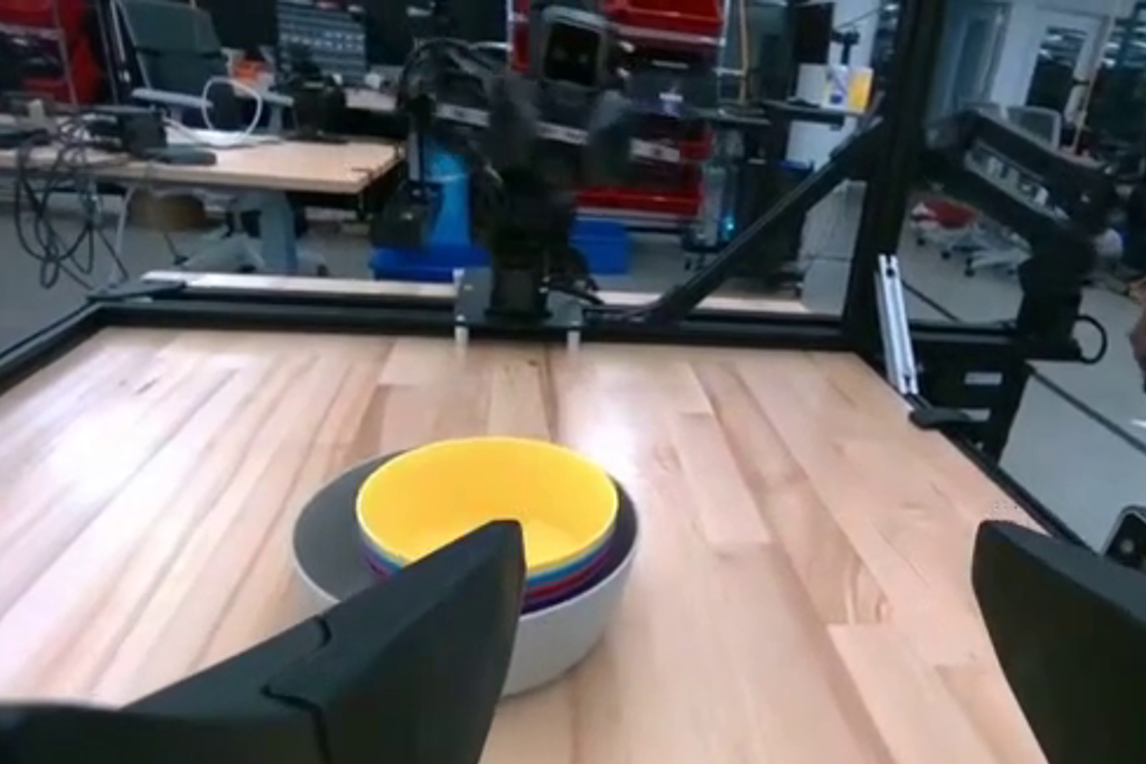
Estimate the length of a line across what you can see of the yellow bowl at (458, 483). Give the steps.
Actual size ≈ 11.9 cm
Edges: (360, 494), (614, 512)
Size in the image = √((614 - 360)² + (512 - 494)²) = 255 px
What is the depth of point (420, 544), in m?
0.361
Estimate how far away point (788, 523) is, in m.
0.510
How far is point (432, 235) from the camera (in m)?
2.320
